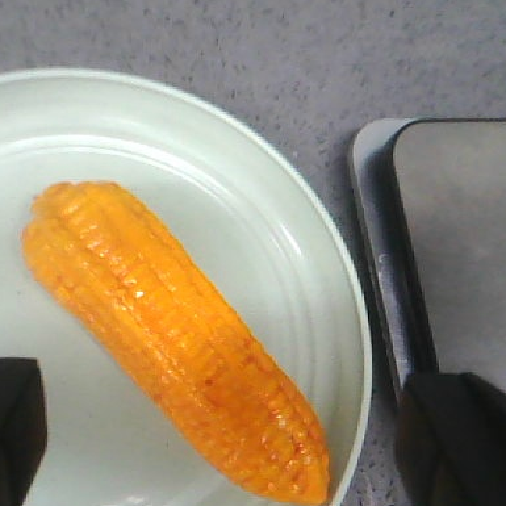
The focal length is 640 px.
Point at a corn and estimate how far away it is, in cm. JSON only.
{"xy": [175, 338], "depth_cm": 20.6}
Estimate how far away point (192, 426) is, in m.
0.20
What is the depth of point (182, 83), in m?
0.28
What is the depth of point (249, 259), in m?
0.26
